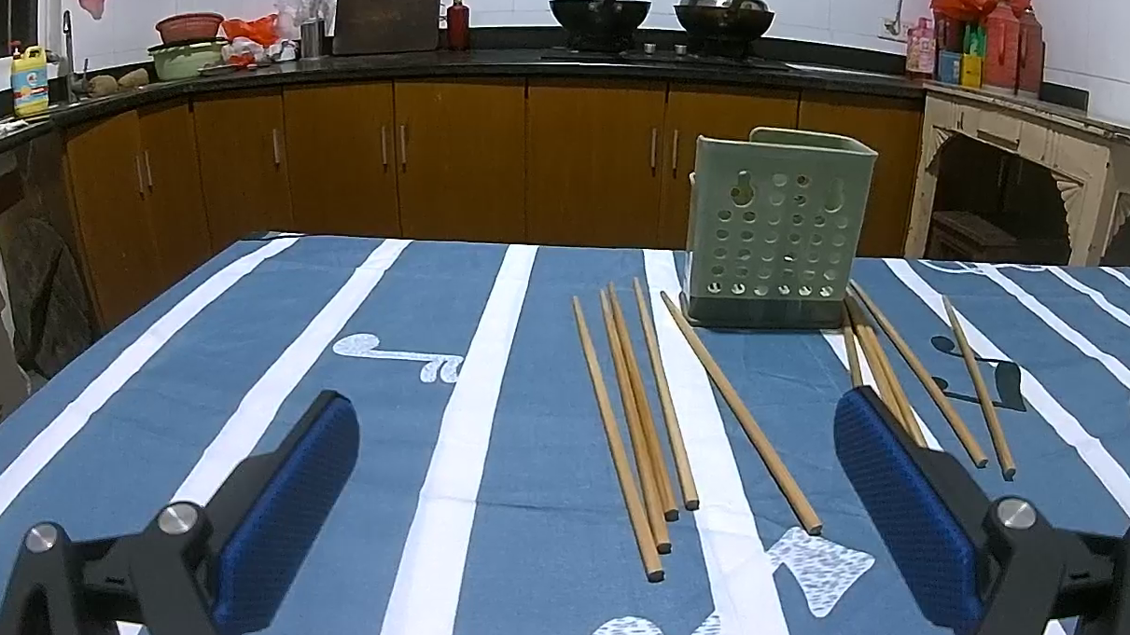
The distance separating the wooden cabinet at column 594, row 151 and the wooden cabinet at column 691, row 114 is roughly 11 in.
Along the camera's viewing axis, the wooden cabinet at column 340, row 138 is 61 in out.
